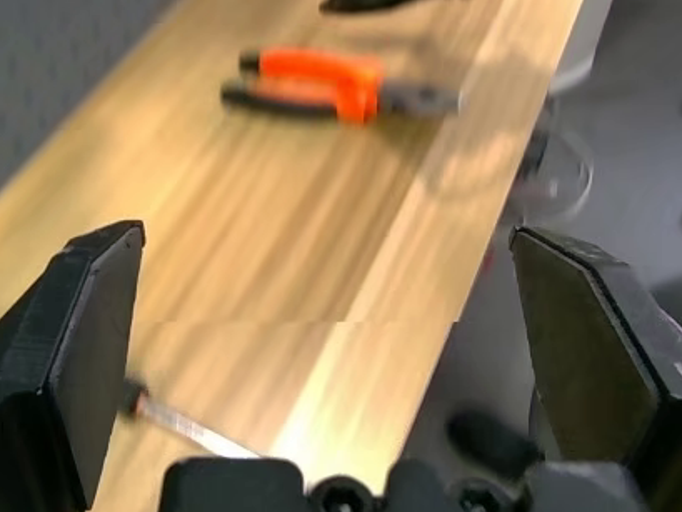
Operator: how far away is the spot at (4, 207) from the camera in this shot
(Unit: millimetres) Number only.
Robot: 389
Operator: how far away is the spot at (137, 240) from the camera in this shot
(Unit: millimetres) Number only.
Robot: 122
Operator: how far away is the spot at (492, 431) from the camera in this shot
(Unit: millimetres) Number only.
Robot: 871
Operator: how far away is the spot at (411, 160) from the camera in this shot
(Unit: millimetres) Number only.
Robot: 404
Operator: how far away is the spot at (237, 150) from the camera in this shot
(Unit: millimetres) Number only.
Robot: 412
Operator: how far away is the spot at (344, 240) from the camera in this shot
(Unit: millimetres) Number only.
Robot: 374
